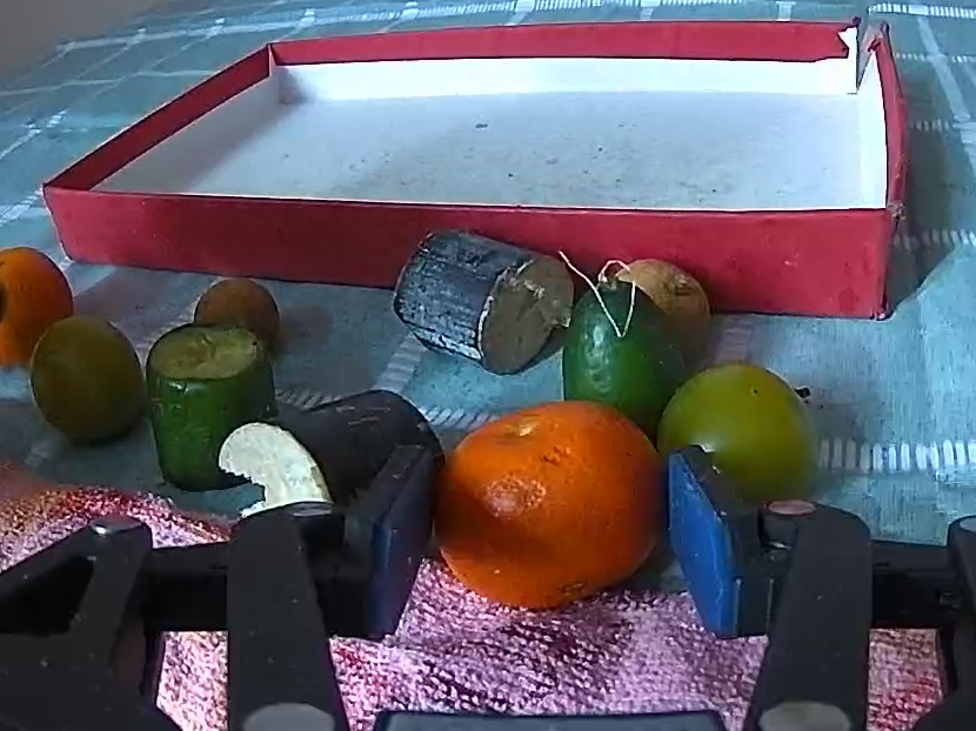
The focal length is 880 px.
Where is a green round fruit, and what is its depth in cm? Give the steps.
Pixel: (743, 416)
Endpoints: (677, 392), (816, 464)
Size in the image = √((816 - 677)² + (464 - 392)²) = 157 px
True size ≈ 3.3 cm
Distance = focal length · true size / size in the image = 880 · 3.3 / 157 = 18.5 cm
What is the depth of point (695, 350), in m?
0.223
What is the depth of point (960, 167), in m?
0.318
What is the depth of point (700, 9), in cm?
54.9
